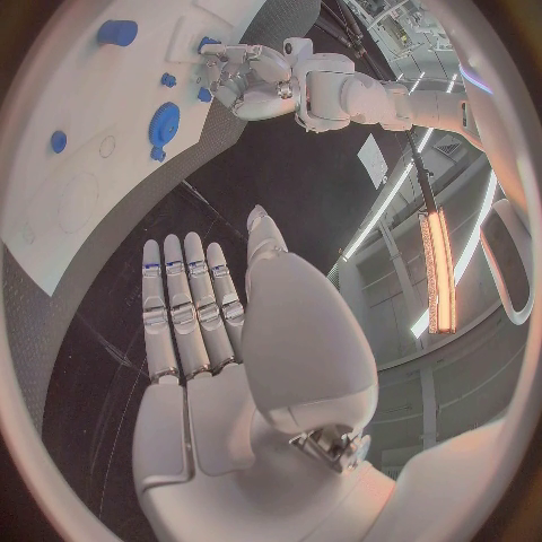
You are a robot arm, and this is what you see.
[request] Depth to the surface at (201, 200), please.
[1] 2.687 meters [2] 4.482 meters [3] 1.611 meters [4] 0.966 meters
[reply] 4
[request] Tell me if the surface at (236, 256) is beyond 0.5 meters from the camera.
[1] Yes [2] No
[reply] 1
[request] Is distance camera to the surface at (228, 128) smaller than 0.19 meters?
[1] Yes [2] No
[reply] 2
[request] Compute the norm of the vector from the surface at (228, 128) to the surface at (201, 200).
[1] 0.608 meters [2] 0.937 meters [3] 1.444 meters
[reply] 1
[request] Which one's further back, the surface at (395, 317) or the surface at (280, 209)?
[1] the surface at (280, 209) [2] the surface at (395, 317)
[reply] 2
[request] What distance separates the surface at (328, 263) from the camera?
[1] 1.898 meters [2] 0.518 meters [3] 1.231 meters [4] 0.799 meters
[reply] 3
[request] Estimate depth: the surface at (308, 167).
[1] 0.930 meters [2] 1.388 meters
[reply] 1
